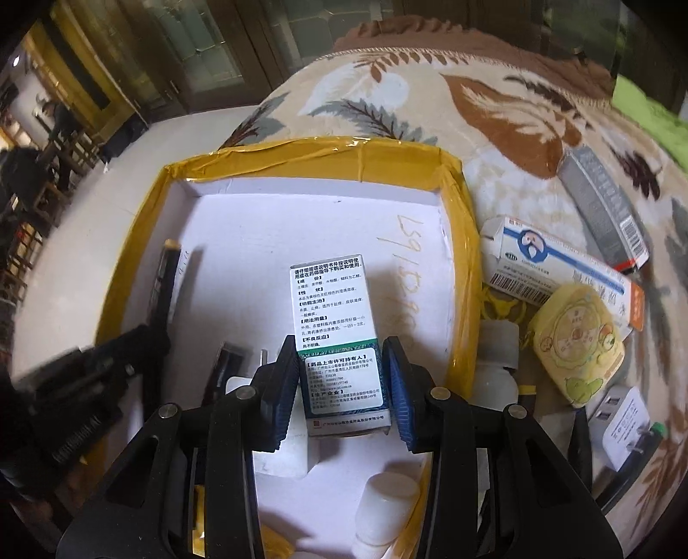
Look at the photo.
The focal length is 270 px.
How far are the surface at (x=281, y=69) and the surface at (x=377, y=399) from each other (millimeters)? 1266 mm
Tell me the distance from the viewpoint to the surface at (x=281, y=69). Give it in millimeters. 864 mm
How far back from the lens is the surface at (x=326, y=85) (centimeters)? 23.8 cm
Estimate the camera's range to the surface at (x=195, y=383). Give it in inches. 5.6 in
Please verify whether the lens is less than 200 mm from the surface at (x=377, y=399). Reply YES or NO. YES
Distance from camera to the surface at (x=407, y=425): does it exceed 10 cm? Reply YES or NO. NO
